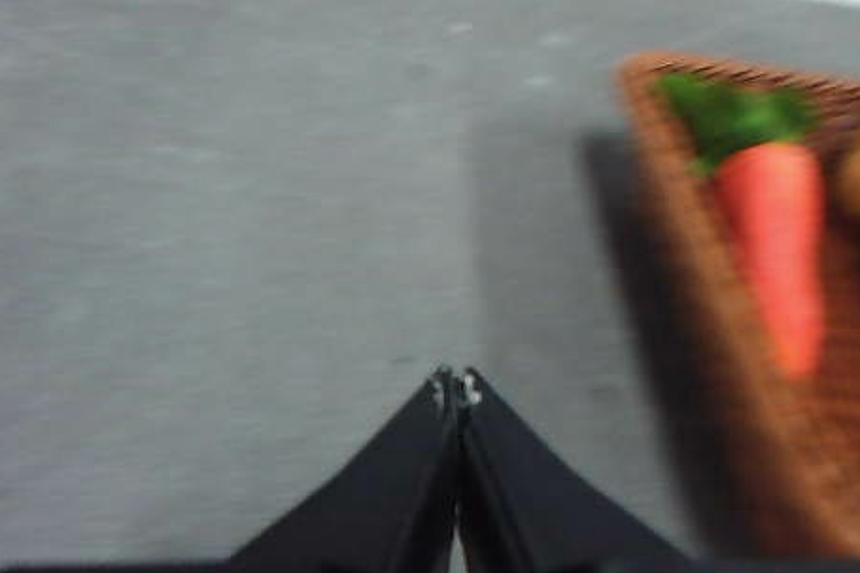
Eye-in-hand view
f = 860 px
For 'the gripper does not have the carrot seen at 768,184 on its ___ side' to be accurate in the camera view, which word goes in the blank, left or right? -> left
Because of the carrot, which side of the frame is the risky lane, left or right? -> right
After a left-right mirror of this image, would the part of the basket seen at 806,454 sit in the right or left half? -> left
